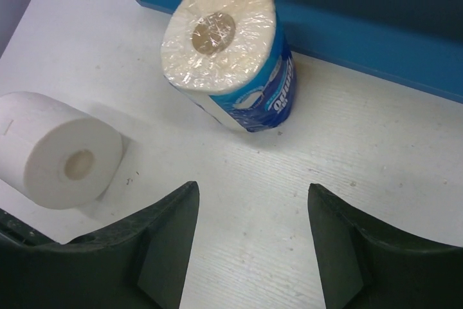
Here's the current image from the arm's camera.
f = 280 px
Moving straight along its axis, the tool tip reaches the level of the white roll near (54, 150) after 0.100 m.
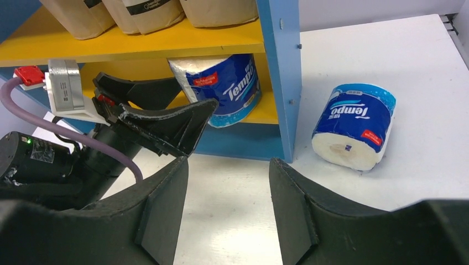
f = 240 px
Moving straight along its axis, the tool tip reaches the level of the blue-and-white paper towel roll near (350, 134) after 0.136 m.
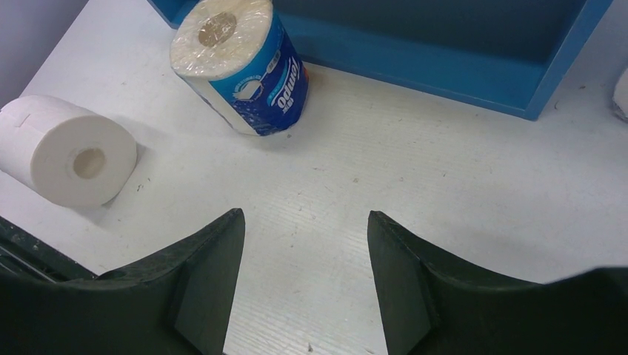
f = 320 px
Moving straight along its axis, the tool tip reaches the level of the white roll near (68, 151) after 0.154 m.
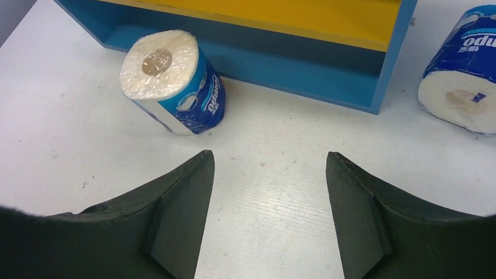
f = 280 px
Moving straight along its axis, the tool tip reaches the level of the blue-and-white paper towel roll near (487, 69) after 0.136 m.
